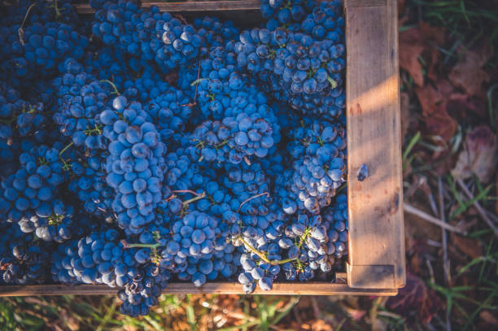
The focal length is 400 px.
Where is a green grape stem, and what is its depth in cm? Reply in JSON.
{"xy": [264, 255], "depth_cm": 38.8}
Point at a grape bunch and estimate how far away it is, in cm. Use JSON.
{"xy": [133, 163], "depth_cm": 35.8}
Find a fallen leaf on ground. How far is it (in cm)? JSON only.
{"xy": [420, 49], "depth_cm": 55.5}
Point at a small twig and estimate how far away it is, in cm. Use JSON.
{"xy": [444, 235], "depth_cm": 55.5}
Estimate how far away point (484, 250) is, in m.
0.55
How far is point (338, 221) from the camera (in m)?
0.40
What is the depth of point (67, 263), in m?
0.39
